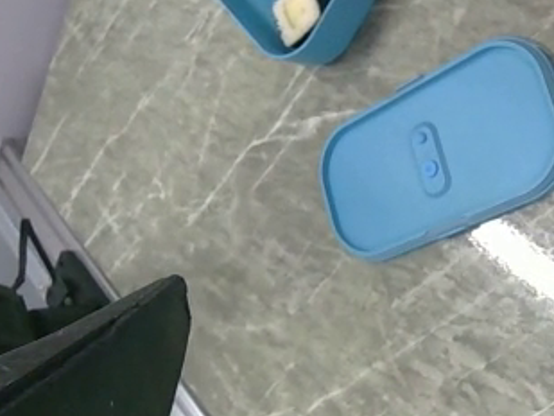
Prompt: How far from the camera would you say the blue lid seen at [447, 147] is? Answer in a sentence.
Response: The distance between the lens and the blue lid seen at [447, 147] is 17.0 in.

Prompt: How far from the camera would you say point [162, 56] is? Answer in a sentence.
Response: The distance between the lens and point [162, 56] is 26.4 in.

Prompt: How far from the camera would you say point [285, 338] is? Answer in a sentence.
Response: The distance between the lens and point [285, 338] is 21.5 in.

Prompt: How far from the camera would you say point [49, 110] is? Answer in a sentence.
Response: The distance between the lens and point [49, 110] is 32.6 in.

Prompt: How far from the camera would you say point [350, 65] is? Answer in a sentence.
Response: The distance between the lens and point [350, 65] is 19.7 in.

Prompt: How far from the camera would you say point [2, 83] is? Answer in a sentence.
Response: The distance between the lens and point [2, 83] is 33.6 in.

